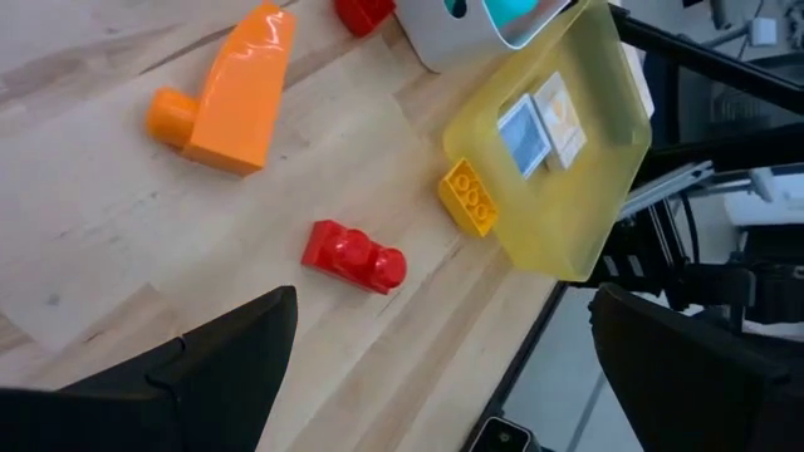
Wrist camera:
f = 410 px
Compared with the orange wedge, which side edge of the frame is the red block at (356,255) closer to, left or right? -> Right
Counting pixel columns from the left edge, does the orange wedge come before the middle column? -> Yes
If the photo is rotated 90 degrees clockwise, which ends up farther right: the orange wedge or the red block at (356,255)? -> The orange wedge
